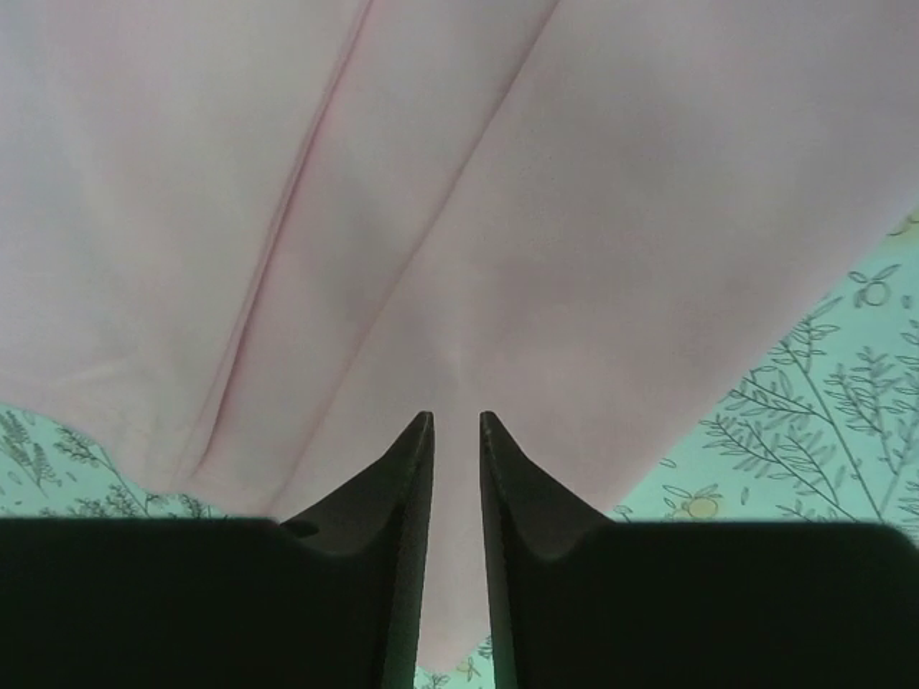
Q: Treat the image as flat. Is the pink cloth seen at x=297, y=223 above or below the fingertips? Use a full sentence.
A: In the image, the pink cloth seen at x=297, y=223 is above the fingertips.
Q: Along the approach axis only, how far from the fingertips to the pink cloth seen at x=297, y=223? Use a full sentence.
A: Measured along the approach axis, the fingertips are short of the pink cloth by 0.052 m.
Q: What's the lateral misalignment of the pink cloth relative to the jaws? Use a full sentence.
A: The arm's lateral step to align the jaws with the pink cloth is 0.046 m to the left.
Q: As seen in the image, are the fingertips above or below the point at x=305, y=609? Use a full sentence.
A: The fingertips appear above the point at x=305, y=609 in the image.
